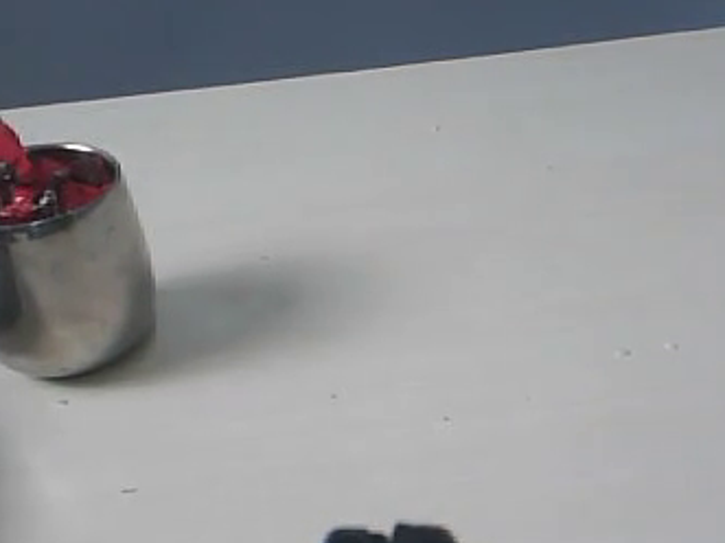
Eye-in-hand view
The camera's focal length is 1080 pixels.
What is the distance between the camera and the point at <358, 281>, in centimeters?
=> 47.9 cm, roughly.
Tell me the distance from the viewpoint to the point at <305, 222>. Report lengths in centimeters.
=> The depth is 52.6 cm.
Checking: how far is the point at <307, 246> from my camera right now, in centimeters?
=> The camera is 50.8 cm from the point at <307, 246>.
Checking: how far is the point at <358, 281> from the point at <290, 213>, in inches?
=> Around 2.9 in, point to point.
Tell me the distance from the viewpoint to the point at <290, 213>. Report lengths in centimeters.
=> Looks like 53.5 cm.
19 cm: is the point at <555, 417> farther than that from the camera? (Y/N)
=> Y.
